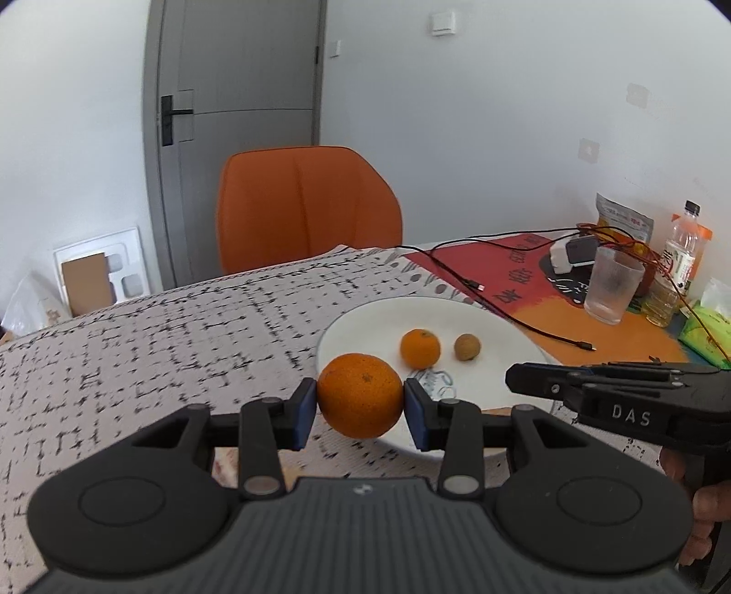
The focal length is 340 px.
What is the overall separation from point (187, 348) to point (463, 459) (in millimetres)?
319

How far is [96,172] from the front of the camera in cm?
106.6

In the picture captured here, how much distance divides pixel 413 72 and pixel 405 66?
2.26 inches

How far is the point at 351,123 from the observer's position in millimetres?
1369

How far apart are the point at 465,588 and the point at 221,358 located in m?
0.314

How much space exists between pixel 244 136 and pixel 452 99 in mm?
990

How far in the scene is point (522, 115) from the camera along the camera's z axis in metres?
0.736

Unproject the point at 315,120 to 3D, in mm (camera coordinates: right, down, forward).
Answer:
(-246, -950, 1563)

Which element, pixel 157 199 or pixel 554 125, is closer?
pixel 554 125

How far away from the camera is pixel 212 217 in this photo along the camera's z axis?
149.0cm

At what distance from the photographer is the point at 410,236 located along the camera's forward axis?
1264 millimetres

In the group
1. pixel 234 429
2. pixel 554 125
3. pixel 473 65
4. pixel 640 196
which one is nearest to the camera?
pixel 234 429

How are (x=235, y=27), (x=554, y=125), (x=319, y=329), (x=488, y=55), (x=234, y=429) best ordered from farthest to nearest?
(x=235, y=27) > (x=488, y=55) > (x=554, y=125) > (x=319, y=329) > (x=234, y=429)

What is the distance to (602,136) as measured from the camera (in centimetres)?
57.4

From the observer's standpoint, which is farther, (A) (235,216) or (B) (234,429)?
(A) (235,216)

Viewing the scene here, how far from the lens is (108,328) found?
33.1cm

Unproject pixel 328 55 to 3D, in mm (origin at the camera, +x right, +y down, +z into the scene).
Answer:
(-172, -1247, 1357)

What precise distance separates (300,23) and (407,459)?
6.084ft

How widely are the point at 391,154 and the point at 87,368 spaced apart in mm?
1221

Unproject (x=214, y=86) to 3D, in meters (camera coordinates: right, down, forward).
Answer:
(-0.672, -0.989, 1.201)

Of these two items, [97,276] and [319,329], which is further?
[97,276]

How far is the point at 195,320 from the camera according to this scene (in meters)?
0.355

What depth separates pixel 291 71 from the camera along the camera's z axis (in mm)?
1361
